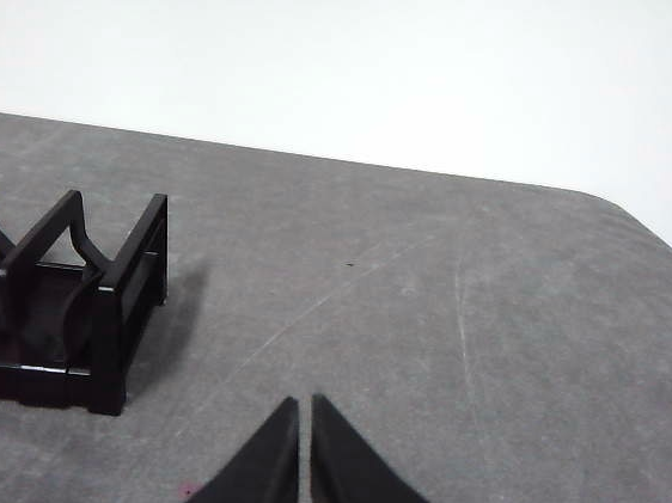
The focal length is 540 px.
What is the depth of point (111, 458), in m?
0.261
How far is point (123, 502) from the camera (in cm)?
24.2
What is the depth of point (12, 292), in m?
0.257
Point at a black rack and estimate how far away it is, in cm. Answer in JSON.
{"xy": [12, 325], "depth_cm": 26.0}
